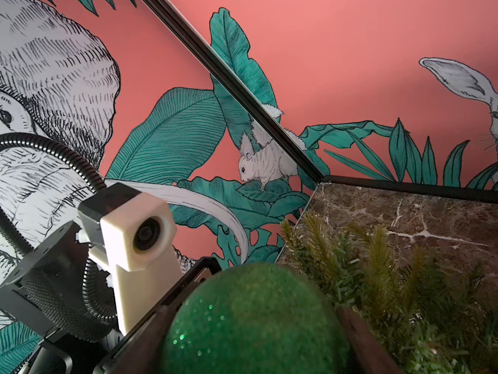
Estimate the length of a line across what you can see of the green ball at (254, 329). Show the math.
True size ≈ 5.0 cm
Edges: (169, 330), (343, 329)
Apparent size = √((343 − 169)² + (330 − 329)²) = 174 px
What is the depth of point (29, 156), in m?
0.544
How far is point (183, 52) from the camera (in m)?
0.694
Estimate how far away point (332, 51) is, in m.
0.480
